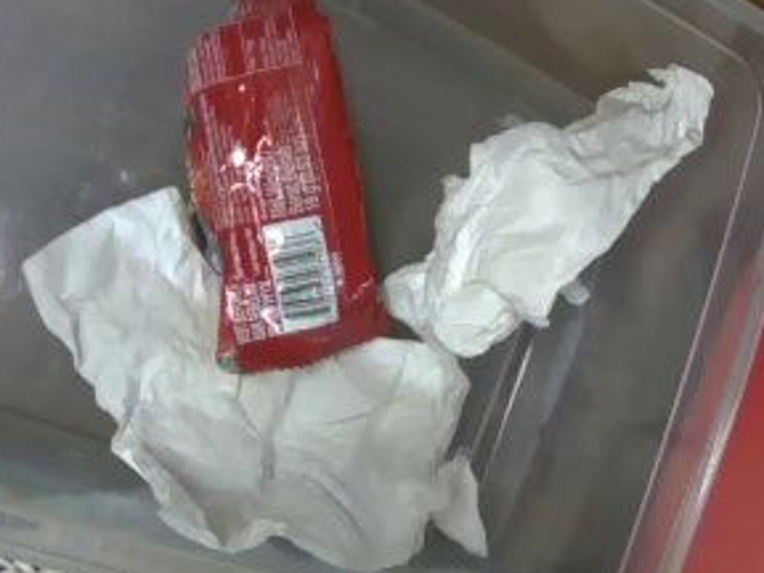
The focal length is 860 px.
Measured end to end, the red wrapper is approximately 112 mm.
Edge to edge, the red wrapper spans 48 mm.
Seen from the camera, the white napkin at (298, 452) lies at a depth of 261 mm.
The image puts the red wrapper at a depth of 249 mm.
